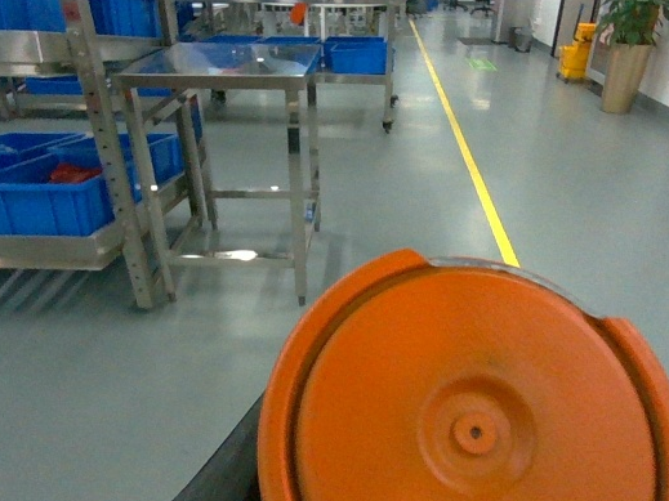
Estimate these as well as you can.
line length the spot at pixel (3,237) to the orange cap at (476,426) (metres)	1.8
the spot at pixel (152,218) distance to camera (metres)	1.7
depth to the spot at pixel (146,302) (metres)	1.8
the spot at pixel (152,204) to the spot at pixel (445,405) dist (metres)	1.7
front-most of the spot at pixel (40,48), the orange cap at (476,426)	orange cap at (476,426)
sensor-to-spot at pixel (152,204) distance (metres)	1.7
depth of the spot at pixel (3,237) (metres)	1.5
